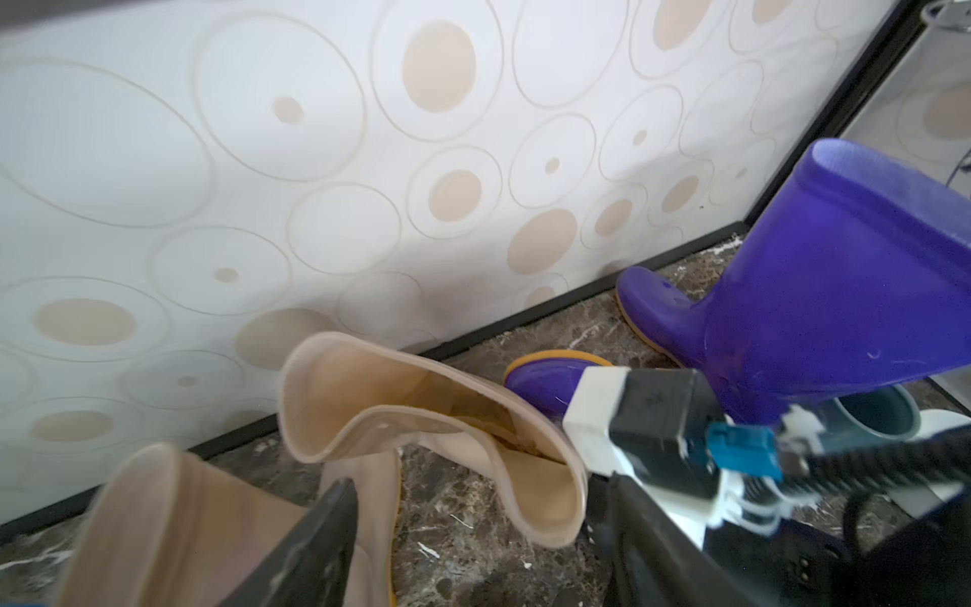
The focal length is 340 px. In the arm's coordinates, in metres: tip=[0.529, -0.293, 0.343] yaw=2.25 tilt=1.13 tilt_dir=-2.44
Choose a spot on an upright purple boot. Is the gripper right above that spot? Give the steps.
Upright purple boot: pixel (820, 295)
Spot straight below the gripper: (497, 561)
Offset right in the image ≈ 0.257 m
Offset up in the image ≈ 0.145 m
Image right, in the arm's axes = (cos(yaw), sin(yaw)) = (cos(2.25), sin(2.25)) = (-0.628, 0.778)
Image up, in the arm's axes = (-sin(yaw), cos(yaw)) = (-0.778, -0.628)
Move = offset right * image right + offset up * image up = 0.257 * (-0.628, 0.778) + 0.145 * (-0.778, -0.628) = (-0.274, 0.109) m
Goal = tip + move = (0.529, -0.293) + (-0.274, 0.109) = (0.255, -0.184) m
Length of the move = sqrt((-0.274)^2 + 0.109^2) = 0.295 m
Lined up (within 0.02 m)? 0.295 >= 0.02, so no
